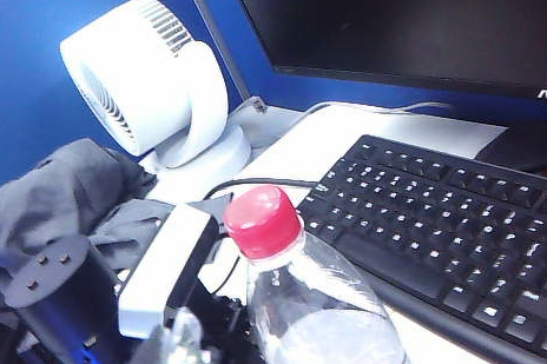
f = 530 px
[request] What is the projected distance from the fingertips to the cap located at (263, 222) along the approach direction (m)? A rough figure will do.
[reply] around 0.12 m
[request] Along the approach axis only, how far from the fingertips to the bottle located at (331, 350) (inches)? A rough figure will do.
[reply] around 4 in
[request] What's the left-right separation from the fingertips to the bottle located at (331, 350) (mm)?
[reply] 58 mm to the right
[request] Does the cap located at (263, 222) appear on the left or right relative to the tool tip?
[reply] right
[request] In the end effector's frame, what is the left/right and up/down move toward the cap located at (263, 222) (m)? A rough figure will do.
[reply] 0.03 m to the right / 0.08 m down
